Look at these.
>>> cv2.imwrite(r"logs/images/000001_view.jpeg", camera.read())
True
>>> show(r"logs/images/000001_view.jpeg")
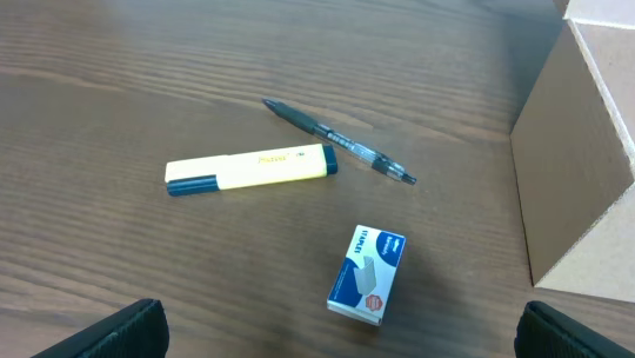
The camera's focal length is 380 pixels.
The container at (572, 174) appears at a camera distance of 19 cm.
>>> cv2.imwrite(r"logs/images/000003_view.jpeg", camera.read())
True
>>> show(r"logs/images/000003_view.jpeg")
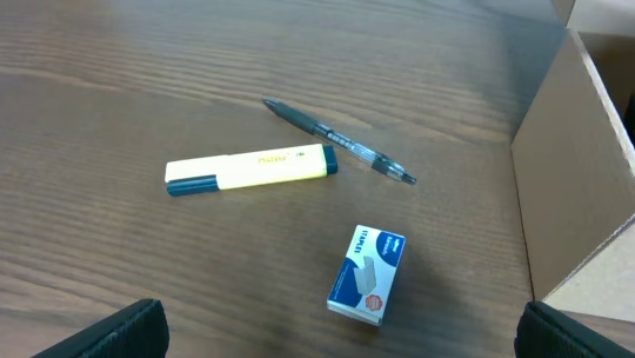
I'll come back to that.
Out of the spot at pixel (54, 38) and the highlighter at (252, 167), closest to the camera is the highlighter at (252, 167).
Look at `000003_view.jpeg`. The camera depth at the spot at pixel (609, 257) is 16 cm.
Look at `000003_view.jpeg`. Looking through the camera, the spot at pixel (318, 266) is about 23 cm away.
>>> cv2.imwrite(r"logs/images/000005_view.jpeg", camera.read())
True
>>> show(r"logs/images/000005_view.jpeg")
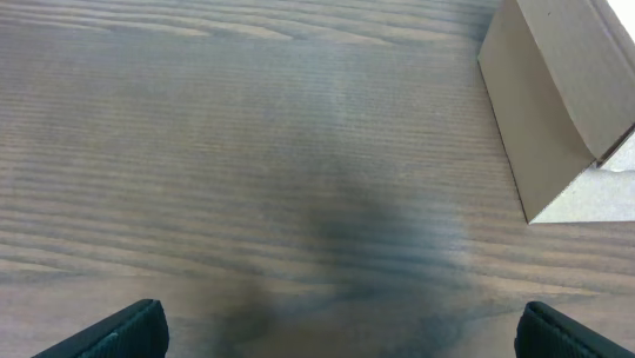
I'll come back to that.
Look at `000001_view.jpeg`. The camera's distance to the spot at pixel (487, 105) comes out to 33 cm.
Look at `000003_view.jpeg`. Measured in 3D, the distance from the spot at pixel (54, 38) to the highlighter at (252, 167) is 29 cm.
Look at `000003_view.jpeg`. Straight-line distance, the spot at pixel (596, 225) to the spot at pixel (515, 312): 8 cm.
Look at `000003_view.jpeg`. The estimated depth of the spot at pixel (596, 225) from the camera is 16 cm.
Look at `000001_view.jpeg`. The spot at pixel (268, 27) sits 41 cm from the camera.
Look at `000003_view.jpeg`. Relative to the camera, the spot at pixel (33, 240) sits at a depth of 25 cm.
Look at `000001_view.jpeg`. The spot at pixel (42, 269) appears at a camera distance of 24 cm.
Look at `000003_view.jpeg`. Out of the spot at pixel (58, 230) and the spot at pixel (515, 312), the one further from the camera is the spot at pixel (58, 230).
